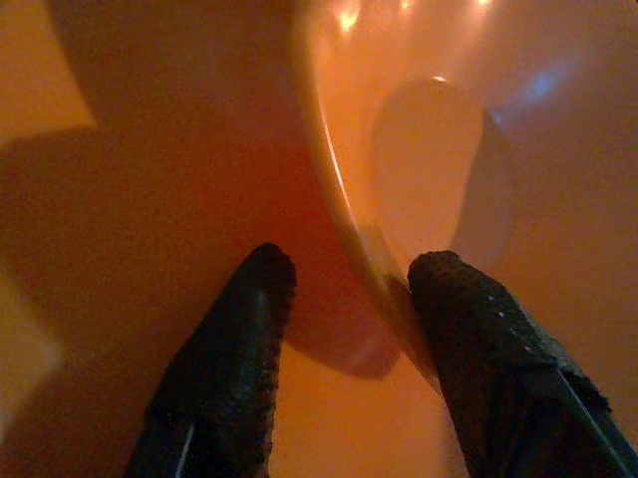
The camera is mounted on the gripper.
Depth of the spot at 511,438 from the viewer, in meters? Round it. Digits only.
0.06
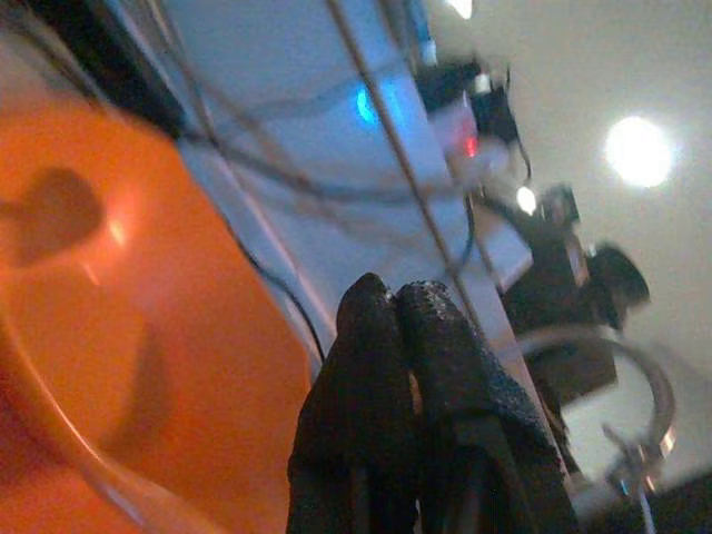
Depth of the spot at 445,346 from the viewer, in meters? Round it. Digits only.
0.07
